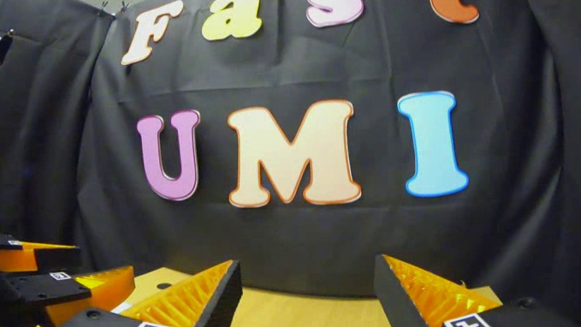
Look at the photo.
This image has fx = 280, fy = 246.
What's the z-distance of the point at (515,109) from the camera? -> 0.576 m, roughly.
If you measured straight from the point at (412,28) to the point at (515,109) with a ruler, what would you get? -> Best guess: 0.417 m.
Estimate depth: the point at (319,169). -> 0.703 m.
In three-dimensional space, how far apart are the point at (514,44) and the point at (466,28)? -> The distance is about 0.181 m.
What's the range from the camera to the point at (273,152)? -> 0.730 m or so.
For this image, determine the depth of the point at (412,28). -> About 0.674 m from the camera.
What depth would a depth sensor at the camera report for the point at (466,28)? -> Somewhere near 0.623 m.
